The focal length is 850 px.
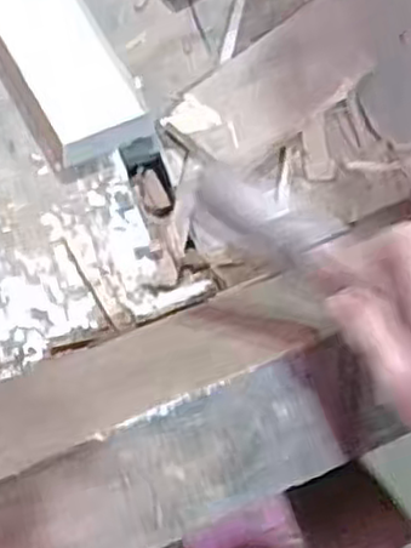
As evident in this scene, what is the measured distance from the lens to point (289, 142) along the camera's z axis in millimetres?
750

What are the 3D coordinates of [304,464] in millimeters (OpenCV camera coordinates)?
(55, 107, 476)

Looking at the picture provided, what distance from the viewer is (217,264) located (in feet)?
2.222

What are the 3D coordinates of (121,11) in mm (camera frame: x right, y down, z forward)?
(-78, -239, 785)

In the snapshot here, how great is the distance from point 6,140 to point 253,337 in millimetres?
326

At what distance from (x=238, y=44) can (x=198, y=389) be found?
0.433 meters

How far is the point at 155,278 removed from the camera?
0.662 metres

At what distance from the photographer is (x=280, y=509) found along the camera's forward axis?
0.593m

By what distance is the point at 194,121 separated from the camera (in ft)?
2.341

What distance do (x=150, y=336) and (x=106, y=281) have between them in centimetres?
12.2

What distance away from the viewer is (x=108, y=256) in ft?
2.180

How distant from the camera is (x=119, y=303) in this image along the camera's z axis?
25.42 inches

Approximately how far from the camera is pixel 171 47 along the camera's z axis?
2.532 feet

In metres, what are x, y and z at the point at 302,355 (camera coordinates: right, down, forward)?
(0.051, 0.045, 0.463)

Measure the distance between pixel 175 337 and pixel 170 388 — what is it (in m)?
0.078

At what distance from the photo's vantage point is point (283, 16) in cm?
80.9

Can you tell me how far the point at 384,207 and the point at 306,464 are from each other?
0.304 meters
